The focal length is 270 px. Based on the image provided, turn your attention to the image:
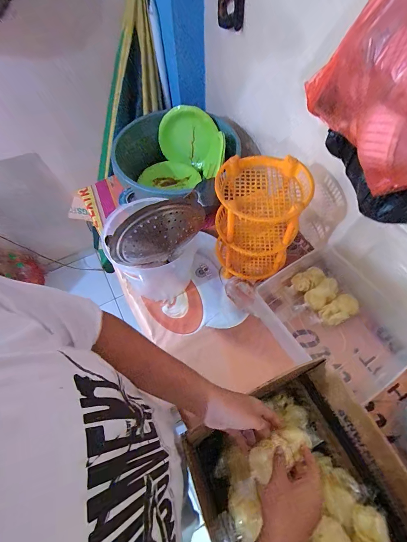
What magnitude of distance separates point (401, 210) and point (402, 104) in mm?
234

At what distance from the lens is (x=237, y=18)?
804mm

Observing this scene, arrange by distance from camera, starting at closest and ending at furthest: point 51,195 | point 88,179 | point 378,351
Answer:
point 378,351 < point 51,195 < point 88,179

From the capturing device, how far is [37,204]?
1369 millimetres

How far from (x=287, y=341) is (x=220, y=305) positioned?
0.732 feet

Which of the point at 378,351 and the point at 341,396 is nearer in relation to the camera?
the point at 341,396

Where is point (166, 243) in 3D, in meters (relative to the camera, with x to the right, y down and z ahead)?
(-0.079, -0.060, 0.572)

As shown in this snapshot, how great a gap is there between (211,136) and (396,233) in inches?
27.13

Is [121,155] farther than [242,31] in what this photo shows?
Yes

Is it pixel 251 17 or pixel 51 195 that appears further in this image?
pixel 51 195

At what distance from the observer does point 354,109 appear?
0.401 m

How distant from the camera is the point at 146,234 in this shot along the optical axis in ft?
1.734

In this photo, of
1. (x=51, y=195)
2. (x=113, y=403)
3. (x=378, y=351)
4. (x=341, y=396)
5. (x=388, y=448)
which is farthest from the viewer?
(x=51, y=195)

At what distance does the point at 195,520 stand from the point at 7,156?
5.249 feet

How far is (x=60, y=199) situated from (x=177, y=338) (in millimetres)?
1070

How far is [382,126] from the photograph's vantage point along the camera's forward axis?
1.187 feet

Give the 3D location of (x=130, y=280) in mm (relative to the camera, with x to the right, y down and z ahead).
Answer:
(-239, 30, 865)

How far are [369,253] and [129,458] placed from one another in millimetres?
722

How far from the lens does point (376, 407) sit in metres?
0.686

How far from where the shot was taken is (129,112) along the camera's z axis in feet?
4.265

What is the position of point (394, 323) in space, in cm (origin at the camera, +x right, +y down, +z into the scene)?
(52.3, 14.3, 72.7)

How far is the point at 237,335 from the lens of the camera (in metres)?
0.776

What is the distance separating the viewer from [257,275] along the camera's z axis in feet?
2.811
